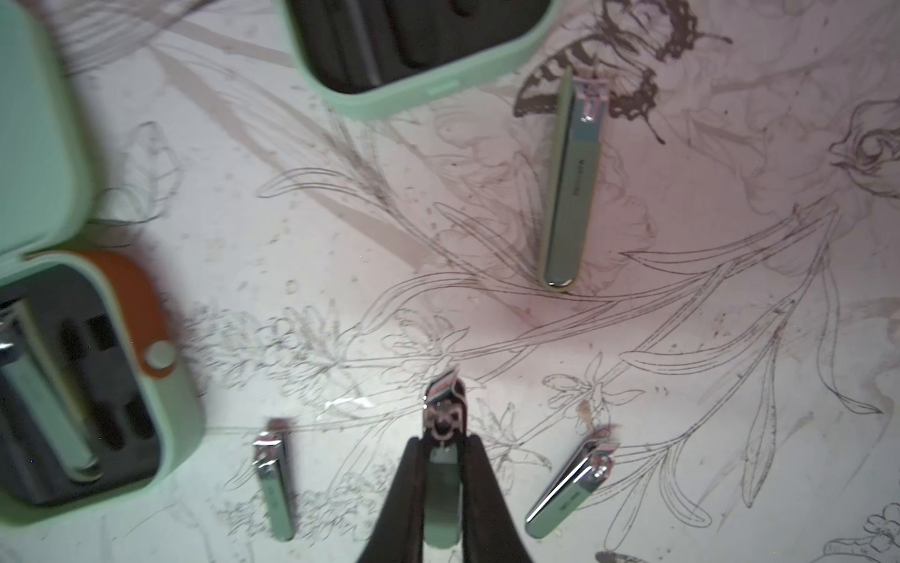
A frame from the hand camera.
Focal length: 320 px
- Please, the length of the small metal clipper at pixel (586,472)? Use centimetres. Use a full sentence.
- The estimate for the length of the small metal clipper at pixel (586,472) is 5.8 cm.
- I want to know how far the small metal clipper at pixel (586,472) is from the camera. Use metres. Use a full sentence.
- The depth of the small metal clipper at pixel (586,472) is 0.144 m.
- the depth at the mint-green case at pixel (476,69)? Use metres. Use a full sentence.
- The mint-green case at pixel (476,69) sits 0.123 m from the camera.
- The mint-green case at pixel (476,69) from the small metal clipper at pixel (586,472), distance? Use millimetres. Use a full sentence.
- A string stretched from the mint-green case at pixel (476,69) to the small metal clipper at pixel (586,472) would measure 168 mm.
